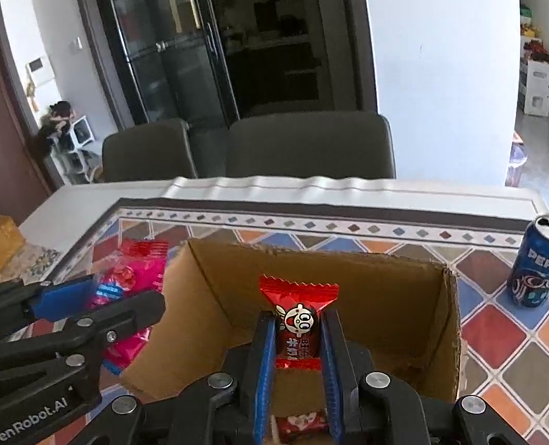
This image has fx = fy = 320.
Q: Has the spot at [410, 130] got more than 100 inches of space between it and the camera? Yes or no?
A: No.
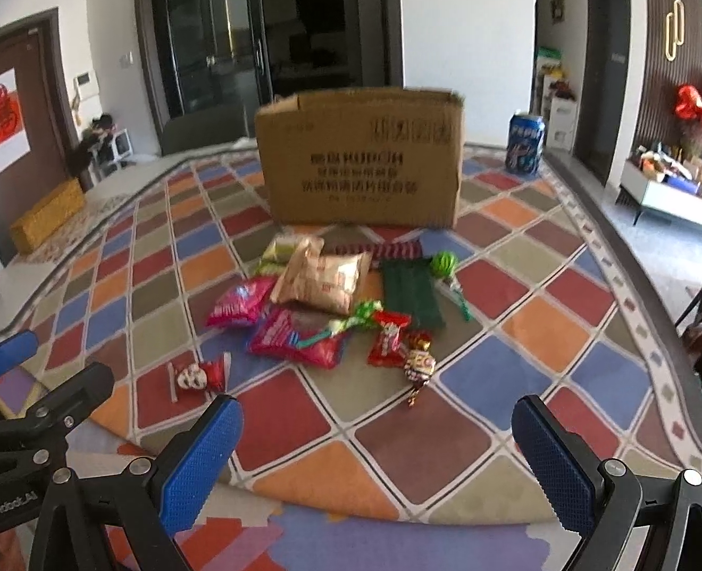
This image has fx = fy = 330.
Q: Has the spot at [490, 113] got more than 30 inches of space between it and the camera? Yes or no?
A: Yes.
